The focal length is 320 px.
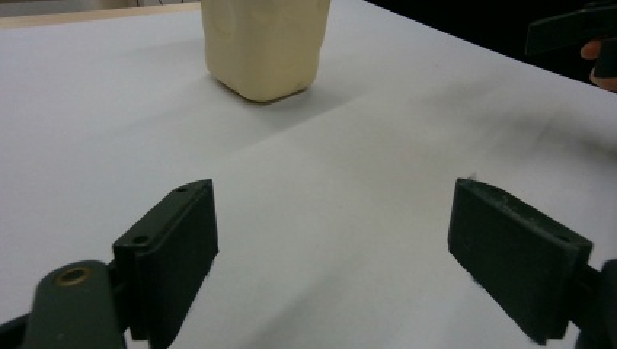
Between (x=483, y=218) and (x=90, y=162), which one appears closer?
(x=483, y=218)

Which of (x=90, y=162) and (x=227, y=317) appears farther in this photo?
(x=90, y=162)

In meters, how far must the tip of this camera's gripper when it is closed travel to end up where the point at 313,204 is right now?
0.086

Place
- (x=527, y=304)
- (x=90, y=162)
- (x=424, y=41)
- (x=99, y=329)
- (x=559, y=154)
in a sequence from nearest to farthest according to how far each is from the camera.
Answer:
(x=99, y=329)
(x=527, y=304)
(x=90, y=162)
(x=559, y=154)
(x=424, y=41)

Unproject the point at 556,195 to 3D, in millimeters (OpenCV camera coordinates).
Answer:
(194, 16, 245)

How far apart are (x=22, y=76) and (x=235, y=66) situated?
170 millimetres

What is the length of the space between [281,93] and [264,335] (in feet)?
0.636

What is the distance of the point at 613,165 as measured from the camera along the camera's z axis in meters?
0.293

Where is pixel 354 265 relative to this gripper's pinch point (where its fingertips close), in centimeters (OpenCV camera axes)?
(1.5, 4.1, 5.7)

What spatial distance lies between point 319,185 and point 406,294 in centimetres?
8.6

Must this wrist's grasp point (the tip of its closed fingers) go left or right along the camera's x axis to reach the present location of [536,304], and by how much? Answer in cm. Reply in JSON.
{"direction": "right", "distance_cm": 4.2}

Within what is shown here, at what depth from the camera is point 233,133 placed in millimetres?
239

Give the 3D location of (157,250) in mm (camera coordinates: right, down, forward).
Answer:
(-31, 16, 64)

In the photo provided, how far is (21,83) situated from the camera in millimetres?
245

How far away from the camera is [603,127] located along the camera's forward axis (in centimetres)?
35.4

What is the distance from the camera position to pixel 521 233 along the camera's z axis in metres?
0.073

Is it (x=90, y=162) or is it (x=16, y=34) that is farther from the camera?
(x=16, y=34)

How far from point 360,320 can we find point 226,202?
3.87 inches

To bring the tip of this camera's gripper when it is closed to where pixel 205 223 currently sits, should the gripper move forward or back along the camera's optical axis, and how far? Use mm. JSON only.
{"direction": "back", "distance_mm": 23}

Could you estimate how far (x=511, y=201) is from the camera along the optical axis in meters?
0.081

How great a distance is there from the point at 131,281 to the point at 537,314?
0.089m

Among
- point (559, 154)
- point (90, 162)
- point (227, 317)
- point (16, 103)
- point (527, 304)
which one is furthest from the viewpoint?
point (559, 154)

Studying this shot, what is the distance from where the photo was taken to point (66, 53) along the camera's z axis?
29.0 cm

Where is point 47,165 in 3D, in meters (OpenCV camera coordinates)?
(-0.157, -0.006, 0.188)

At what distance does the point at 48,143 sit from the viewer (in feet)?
0.661

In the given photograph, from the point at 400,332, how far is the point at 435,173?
0.432ft

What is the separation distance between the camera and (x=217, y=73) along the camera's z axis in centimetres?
27.6
